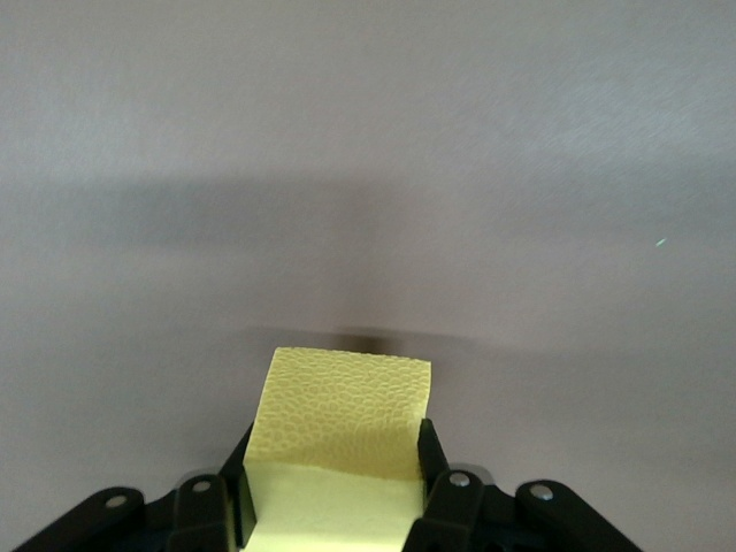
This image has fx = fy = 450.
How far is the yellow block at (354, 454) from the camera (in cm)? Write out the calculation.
True size ~ 5.0 cm
Edges: (248, 448), (418, 459)
Apparent size = sqrt((418 - 248)**2 + (459 - 448)**2) = 170 px
Depth = focal length * true size / apparent size = 450 * 5.0 / 170 = 13.2 cm
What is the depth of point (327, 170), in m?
0.19
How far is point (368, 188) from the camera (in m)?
0.20
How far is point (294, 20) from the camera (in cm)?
18.2
